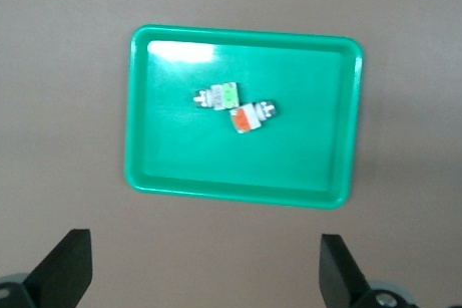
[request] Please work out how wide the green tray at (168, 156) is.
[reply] 340 mm
